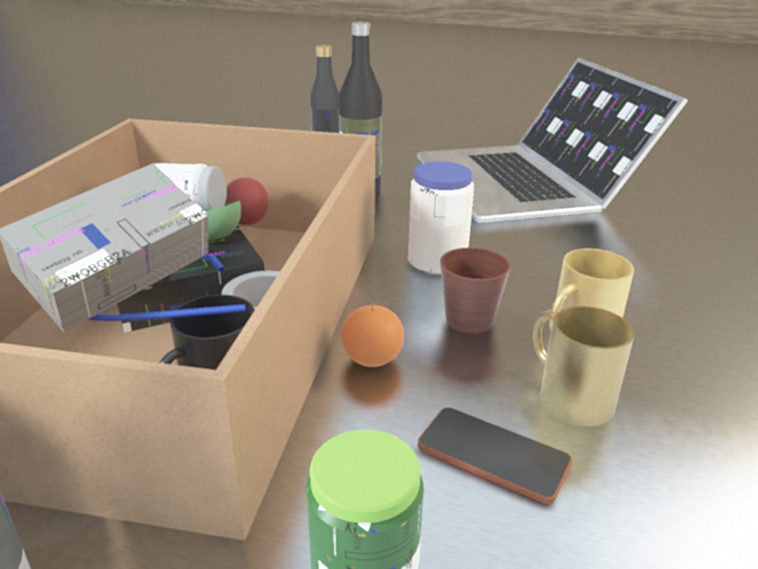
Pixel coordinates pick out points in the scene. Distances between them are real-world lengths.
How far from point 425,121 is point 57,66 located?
132.3cm

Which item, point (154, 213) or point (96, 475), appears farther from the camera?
point (154, 213)

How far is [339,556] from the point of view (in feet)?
1.53

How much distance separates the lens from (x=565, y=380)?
66.2cm

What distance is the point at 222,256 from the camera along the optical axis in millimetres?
858

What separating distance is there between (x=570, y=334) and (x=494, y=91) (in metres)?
1.40

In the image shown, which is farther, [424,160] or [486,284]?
[424,160]

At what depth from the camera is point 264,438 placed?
1.886ft

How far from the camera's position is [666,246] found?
105.1cm

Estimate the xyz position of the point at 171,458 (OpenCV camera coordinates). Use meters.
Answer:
(-0.164, 0.138, 0.514)

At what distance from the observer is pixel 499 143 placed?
4.943 ft

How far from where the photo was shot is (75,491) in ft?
1.83

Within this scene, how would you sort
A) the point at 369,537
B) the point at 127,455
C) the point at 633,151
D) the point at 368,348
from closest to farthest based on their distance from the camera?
1. the point at 369,537
2. the point at 127,455
3. the point at 368,348
4. the point at 633,151

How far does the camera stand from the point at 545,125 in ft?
4.59

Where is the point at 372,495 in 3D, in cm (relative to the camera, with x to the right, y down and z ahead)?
(-0.4, 14.8, 45.5)

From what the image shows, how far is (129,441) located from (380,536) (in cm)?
21.3

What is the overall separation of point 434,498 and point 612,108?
0.92m
